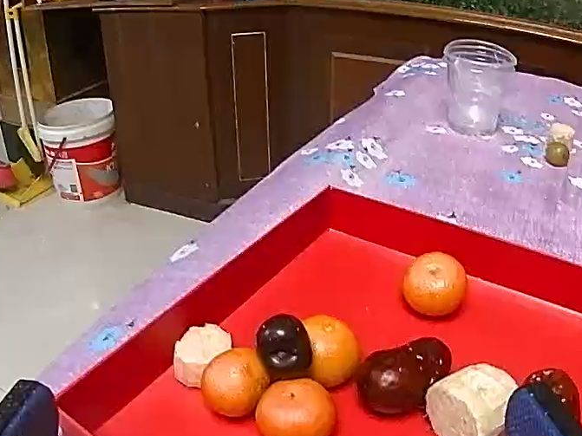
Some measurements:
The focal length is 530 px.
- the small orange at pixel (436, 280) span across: 3.6 centimetres
